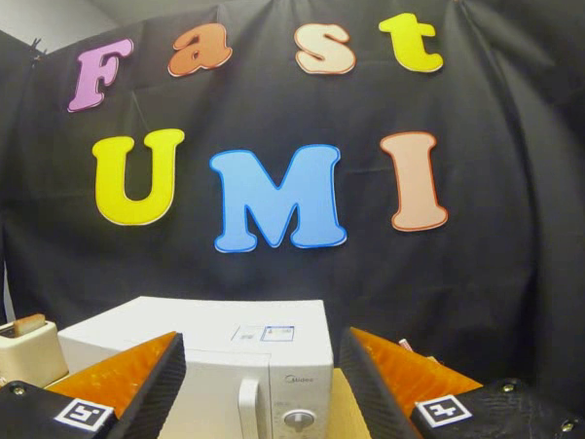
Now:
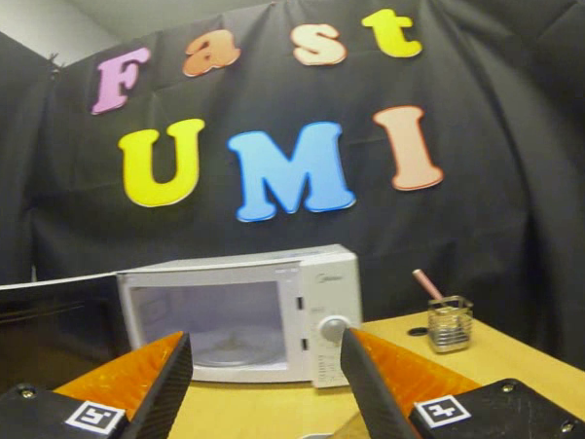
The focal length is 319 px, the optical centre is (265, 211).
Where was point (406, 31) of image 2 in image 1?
[427, 41]
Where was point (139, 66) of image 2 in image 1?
[121, 60]
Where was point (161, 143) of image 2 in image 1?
[136, 154]
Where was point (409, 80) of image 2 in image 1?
[424, 101]
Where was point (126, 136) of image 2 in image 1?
[100, 142]
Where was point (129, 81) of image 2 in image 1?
[109, 77]
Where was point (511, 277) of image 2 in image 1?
[501, 336]
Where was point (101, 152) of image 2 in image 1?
[74, 157]
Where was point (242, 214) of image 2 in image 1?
[220, 244]
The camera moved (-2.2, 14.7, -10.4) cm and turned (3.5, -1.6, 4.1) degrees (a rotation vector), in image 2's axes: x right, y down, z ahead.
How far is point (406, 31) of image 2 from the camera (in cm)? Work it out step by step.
Same point in image 1: (427, 41)
Lens distortion: too large to triangulate
Depth ≈ 90.6 cm
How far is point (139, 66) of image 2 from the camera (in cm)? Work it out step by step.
Same point in image 1: (121, 60)
Lens distortion: too large to triangulate
Depth ≈ 110.3 cm
